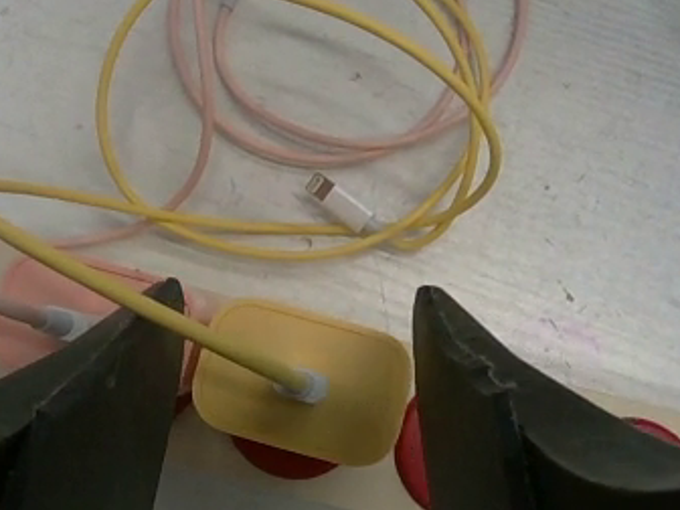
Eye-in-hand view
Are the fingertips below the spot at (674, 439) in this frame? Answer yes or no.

No.

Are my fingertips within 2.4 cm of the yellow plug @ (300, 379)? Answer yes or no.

Yes.

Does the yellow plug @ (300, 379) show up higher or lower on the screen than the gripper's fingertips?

Lower.

